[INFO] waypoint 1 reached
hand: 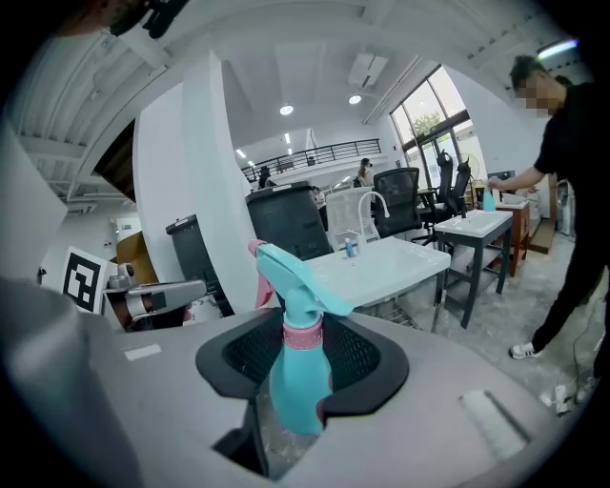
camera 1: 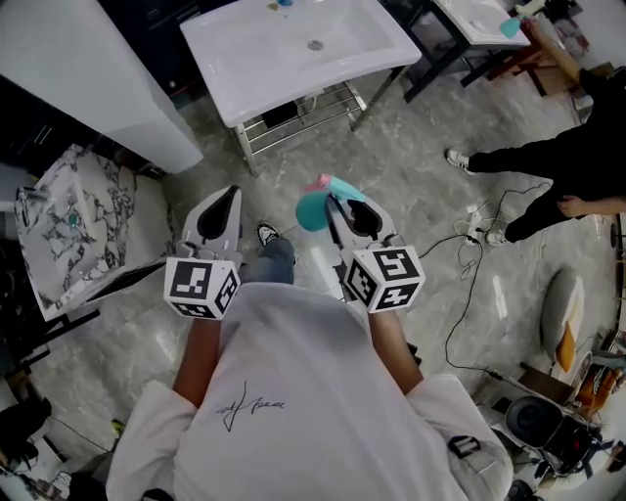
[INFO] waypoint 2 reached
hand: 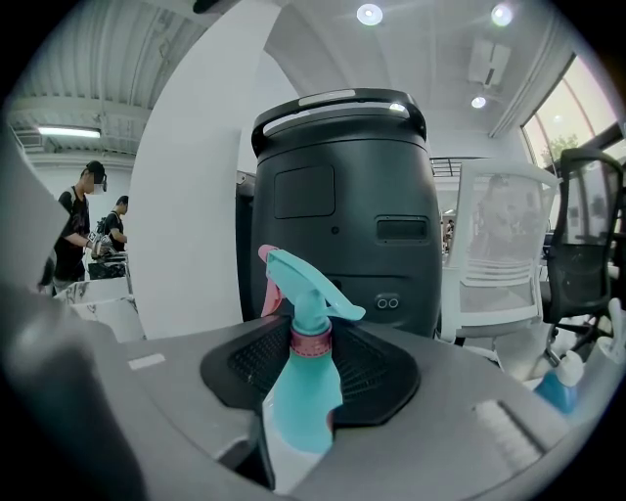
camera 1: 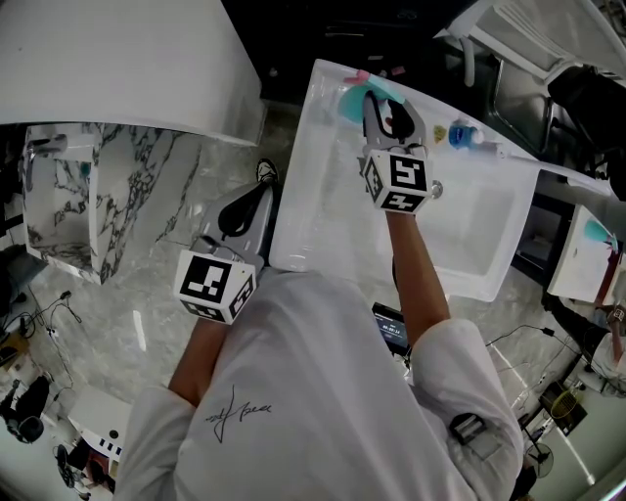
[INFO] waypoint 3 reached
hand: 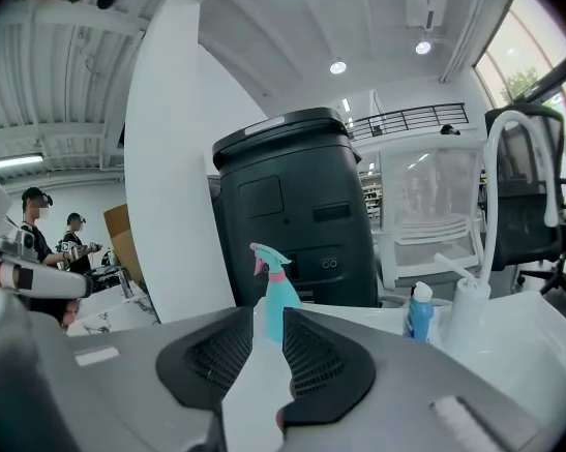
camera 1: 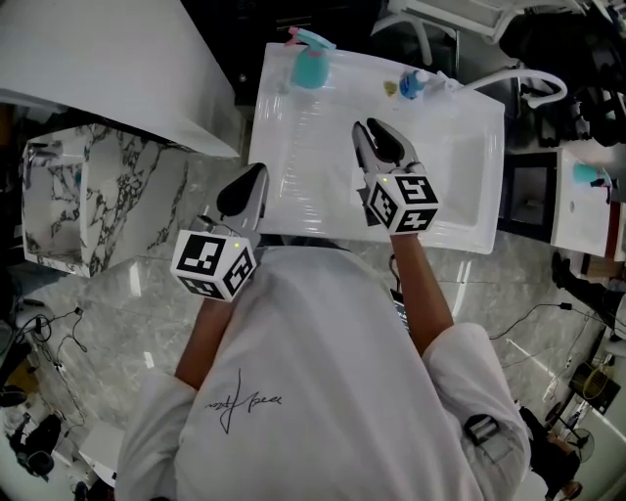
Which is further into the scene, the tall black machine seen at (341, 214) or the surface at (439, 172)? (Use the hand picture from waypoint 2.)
The surface at (439, 172)
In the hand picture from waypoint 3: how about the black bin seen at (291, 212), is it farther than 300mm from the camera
Yep
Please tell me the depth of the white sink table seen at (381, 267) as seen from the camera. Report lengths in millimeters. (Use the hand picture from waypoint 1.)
607mm
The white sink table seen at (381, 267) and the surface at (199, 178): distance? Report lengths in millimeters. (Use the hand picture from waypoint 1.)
999mm
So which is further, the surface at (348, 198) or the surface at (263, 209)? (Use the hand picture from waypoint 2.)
The surface at (263, 209)
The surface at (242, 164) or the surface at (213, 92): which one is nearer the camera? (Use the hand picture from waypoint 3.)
The surface at (242, 164)
